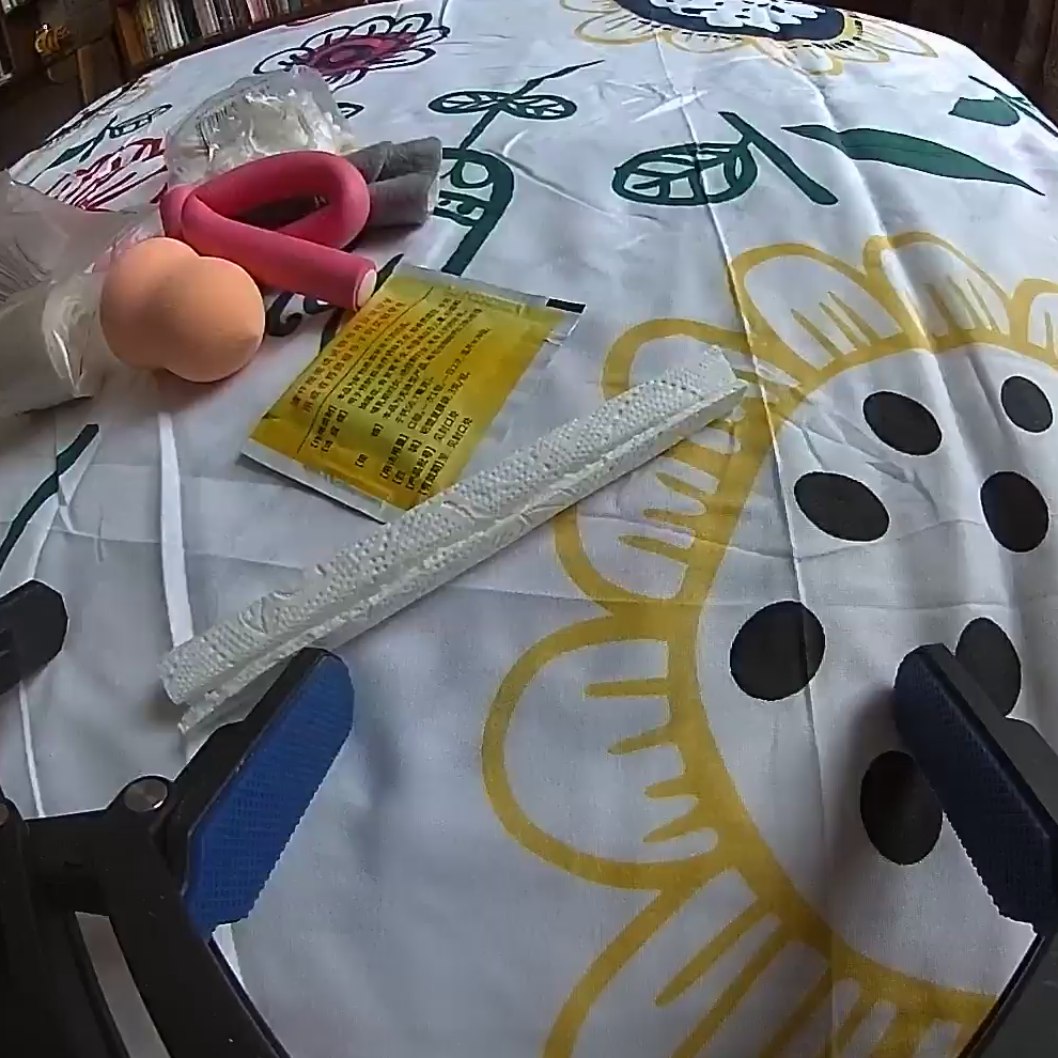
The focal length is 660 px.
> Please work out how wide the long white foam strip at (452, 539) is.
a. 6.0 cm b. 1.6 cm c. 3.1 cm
b.
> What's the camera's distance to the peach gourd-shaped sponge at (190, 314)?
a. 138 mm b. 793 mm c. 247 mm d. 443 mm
a.
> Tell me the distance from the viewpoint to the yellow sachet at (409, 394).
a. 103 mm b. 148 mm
b.
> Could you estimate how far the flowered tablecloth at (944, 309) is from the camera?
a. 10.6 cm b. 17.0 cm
b.
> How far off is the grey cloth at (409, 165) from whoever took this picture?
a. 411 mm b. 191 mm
b.
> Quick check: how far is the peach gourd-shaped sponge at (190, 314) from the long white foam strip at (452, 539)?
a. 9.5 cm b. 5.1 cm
a.
